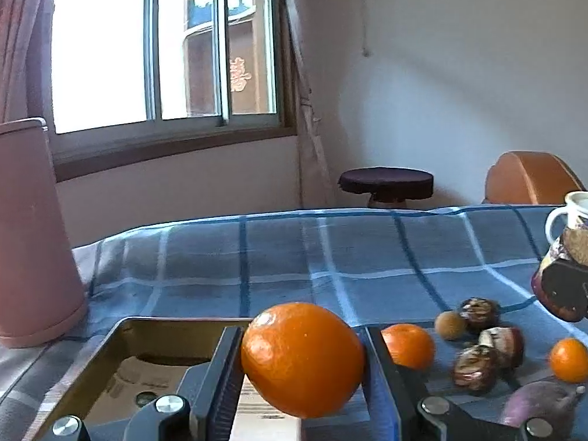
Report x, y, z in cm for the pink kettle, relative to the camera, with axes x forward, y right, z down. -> (28.5, -27.8, 4.5)
